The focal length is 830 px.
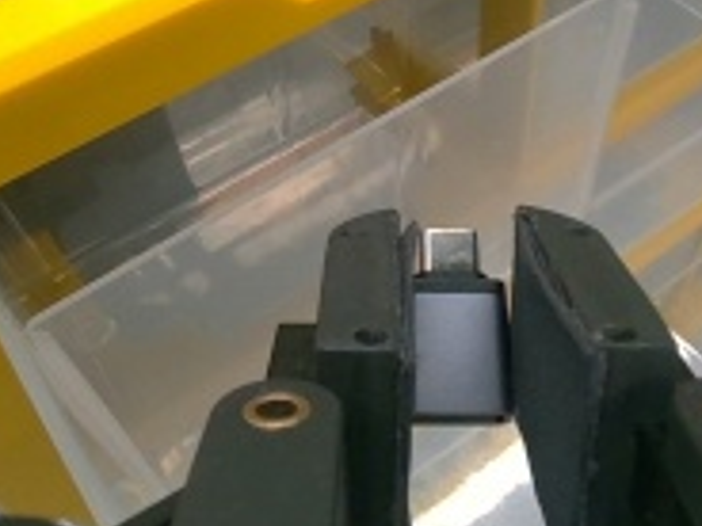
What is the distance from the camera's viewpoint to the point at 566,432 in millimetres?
81

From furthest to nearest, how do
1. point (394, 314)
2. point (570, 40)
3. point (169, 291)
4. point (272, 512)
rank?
point (570, 40), point (169, 291), point (394, 314), point (272, 512)

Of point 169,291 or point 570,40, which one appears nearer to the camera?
point 169,291

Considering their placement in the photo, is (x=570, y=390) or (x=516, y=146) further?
(x=516, y=146)

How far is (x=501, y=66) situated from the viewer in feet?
0.441

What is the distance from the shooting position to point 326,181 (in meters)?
0.108

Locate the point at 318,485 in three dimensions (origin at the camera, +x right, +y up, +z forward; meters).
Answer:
(-0.002, -0.017, 0.062)

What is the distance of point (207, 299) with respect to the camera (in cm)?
10.7

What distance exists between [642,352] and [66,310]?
0.207 feet

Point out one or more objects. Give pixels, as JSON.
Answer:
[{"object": "small black adapter", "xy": [459, 356]}]

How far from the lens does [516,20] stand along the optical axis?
6.87 inches

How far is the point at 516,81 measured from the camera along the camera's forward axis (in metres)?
0.139

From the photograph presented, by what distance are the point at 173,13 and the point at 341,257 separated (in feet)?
0.142

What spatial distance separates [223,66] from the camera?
12.1 centimetres

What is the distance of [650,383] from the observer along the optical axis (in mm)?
75

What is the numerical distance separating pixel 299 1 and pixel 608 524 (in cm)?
8.3

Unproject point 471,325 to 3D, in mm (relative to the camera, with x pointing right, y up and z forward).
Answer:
(14, -7, 99)
